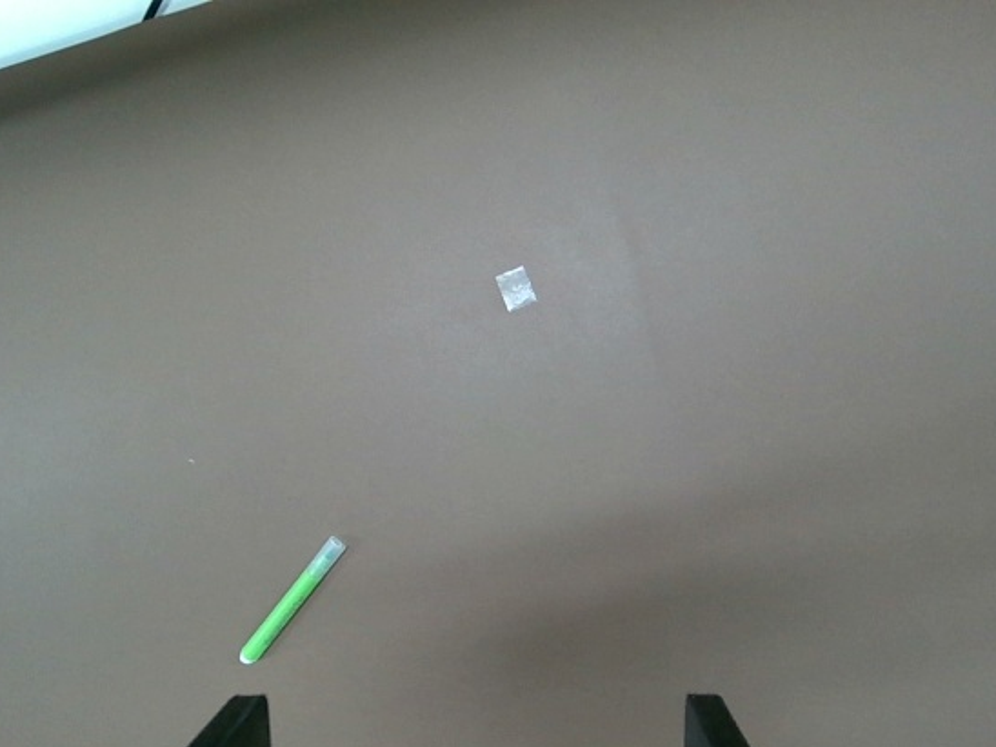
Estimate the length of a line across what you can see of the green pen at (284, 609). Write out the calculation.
Actual span ≈ 13.4 cm
Edges: (243, 663), (340, 540)
Span in pixels = √((340 − 243)² + (663 − 540)²) = 157 px
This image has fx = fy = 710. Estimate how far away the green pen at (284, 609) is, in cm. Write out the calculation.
Depth = focal length × actual span ÷ span in pixels = 710 × 13.4 ÷ 157 = 60.6 cm
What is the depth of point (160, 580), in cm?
59.5
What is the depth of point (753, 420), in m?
0.547
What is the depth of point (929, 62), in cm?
51.5
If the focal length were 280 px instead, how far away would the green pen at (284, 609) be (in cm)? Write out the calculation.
Depth = focal length × actual span ÷ span in pixels = 280 × 13.4 ÷ 157 = 23.9 cm
